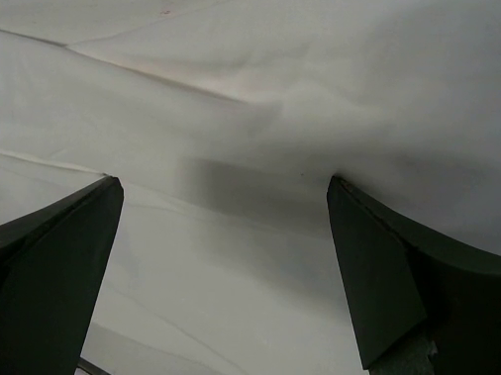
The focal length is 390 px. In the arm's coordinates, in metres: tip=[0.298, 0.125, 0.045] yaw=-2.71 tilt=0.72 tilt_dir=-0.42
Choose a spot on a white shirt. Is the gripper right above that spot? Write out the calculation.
White shirt: pixel (369, 78)
Where the gripper would land: (264, 157)
Error right in the picture ≈ 0.042 m
Error up in the picture ≈ 0.041 m
Picture right, in the arm's axes = (cos(yaw), sin(yaw)) = (cos(-2.71), sin(-2.71)) = (-0.908, -0.418)
Picture up, in the arm's axes = (-sin(yaw), cos(yaw)) = (0.418, -0.908)
Move = error right × picture right + error up × picture up = 0.042 × (-0.908, -0.418) + 0.041 × (0.418, -0.908) = (-0.021, -0.055) m
New position = tip + move = (0.298, 0.125) + (-0.021, -0.055) = (0.277, 0.070) m
Length of the move = √((-0.021)² + (-0.055)²) = 0.059 m
Lined up (within 0.02 m)? 0.059 ≥ 0.02, so no
